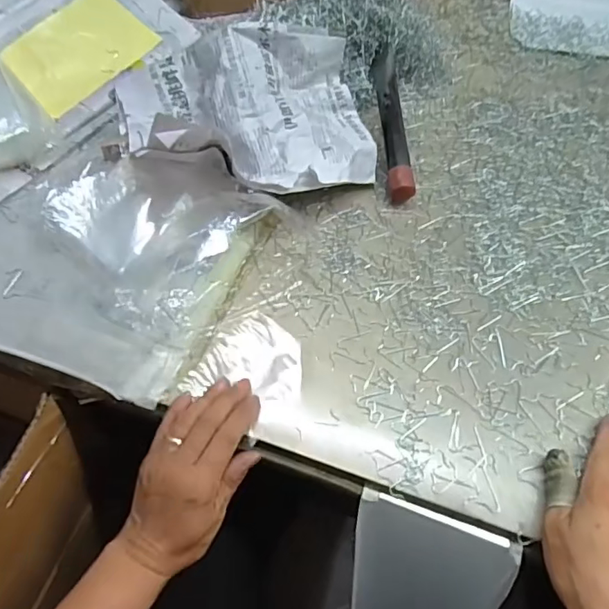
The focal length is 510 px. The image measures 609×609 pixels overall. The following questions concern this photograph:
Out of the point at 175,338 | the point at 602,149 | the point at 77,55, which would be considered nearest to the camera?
the point at 175,338

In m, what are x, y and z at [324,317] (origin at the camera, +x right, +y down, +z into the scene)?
(0.018, 0.012, 0.471)

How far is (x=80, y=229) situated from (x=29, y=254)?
2.21 inches

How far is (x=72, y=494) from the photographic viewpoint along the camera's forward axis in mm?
512

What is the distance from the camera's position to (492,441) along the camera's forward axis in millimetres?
400

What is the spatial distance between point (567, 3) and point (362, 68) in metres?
0.40

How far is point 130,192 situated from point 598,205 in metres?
0.50

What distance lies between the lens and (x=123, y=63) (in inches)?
27.08

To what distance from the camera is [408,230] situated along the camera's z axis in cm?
53.2

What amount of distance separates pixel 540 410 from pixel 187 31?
65.5 cm

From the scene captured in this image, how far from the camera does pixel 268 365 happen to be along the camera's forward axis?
17.36 inches

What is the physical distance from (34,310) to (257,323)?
0.687 ft

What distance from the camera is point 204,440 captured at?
0.39 metres

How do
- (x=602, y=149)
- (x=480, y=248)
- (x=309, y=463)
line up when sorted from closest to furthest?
(x=309, y=463) → (x=480, y=248) → (x=602, y=149)

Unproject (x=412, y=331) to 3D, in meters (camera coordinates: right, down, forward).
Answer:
(0.098, 0.024, 0.461)

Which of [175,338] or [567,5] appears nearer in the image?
[175,338]

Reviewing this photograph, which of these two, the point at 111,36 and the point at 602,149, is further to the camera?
the point at 111,36

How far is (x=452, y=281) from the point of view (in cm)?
49.3

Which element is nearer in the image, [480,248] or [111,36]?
[480,248]

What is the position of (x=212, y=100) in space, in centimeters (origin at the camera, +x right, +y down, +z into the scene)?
(-9.7, -21.5, 53.7)

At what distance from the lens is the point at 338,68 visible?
585 millimetres

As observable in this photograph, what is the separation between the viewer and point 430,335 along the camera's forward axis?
458 mm

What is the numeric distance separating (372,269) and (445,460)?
19.4cm
